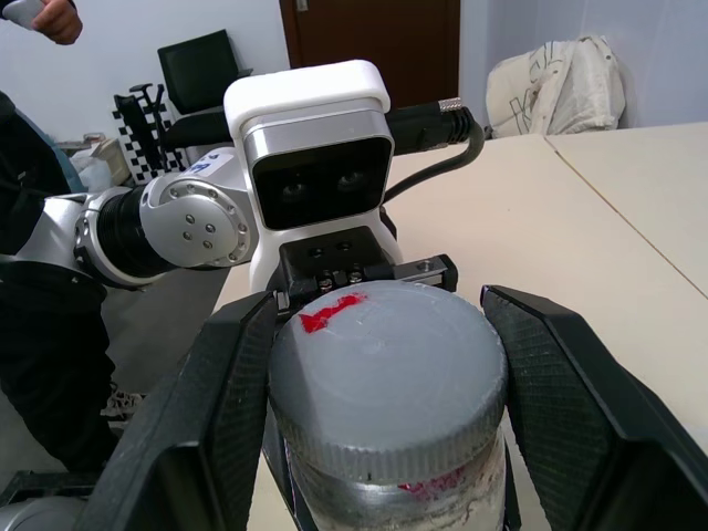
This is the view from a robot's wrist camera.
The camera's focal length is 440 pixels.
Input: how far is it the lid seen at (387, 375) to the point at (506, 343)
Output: approximately 3 cm
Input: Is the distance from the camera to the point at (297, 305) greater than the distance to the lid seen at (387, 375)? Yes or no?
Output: yes
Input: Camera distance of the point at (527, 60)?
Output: approximately 122 cm
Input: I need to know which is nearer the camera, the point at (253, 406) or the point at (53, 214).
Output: the point at (253, 406)
